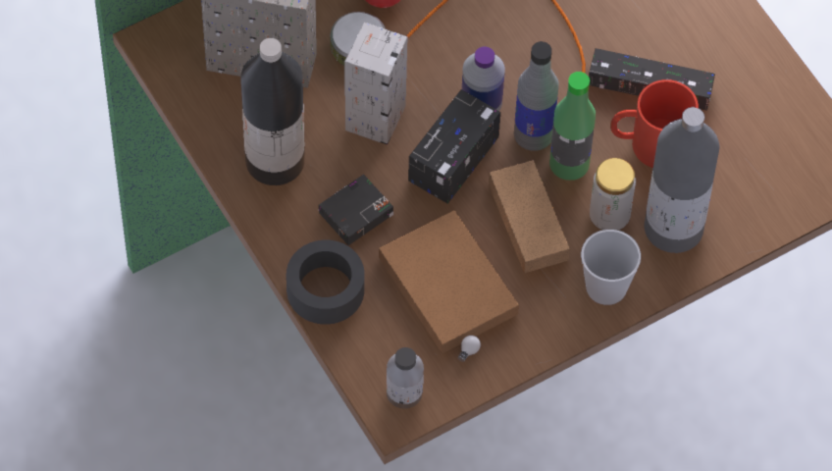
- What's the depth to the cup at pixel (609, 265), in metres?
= 4.73
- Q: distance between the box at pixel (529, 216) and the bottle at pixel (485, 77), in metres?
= 0.22
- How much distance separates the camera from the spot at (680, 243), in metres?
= 4.74
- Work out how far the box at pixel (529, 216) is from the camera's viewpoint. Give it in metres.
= 4.74
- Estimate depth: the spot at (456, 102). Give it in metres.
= 4.79
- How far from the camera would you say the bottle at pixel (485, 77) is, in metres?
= 4.78
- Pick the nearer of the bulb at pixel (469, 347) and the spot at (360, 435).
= bulb at pixel (469, 347)
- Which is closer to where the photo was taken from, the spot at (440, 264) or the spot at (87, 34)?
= spot at (440, 264)
